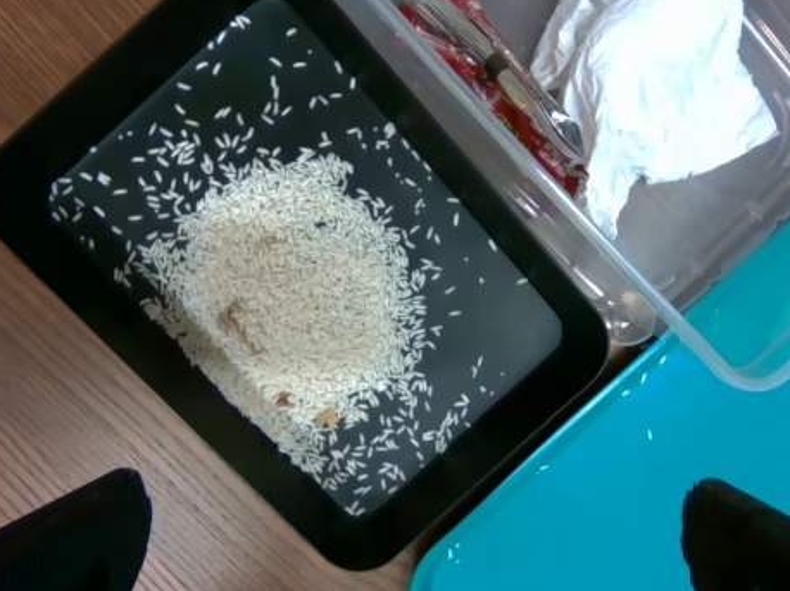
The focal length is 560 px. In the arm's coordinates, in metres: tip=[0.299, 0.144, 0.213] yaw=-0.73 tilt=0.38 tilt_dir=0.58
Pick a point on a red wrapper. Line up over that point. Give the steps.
Red wrapper: at (568, 174)
Going straight down, the gripper lands at: (377, 330)
Gap right in the image ~ 0.092 m
Gap up in the image ~ 0.081 m
Image right, in the arm's axes = (cos(yaw), sin(yaw)) = (cos(-0.73), sin(-0.73)) = (0.745, -0.667)
Image up, in the arm's axes = (-sin(yaw), cos(yaw)) = (0.667, 0.745)
Move = gap right * image right + gap up * image up = 0.092 * (0.745, -0.667) + 0.081 * (0.667, 0.745) = (0.123, -0.001) m
Target = tip + move = (0.299, 0.144) + (0.123, -0.001) = (0.422, 0.143) m
Length of the move = sqrt(0.123**2 + (-0.001)**2) = 0.123 m
Lined up to begin with (within 0.02 m)? 0.123 >= 0.02, so no
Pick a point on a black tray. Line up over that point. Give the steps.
Black tray: at (81, 118)
Going straight down, the gripper lands at: (377, 330)
Gap right in the image ~ -0.144 m
Gap up in the image ~ 0.107 m
Image right, in the arm's axes = (cos(yaw), sin(yaw)) = (cos(-0.73), sin(-0.73)) = (0.745, -0.667)
Image up, in the arm's axes = (-sin(yaw), cos(yaw)) = (0.667, 0.745)
Move = gap right * image right + gap up * image up = -0.144 * (0.745, -0.667) + 0.107 * (0.667, 0.745) = (-0.036, 0.176) m
Target = tip + move = (0.299, 0.144) + (-0.036, 0.176) = (0.263, 0.320) m
Length of the move = sqrt((-0.036)**2 + 0.176**2) = 0.180 m
Lined up to begin with (within 0.02 m)? 0.180 >= 0.02, so no
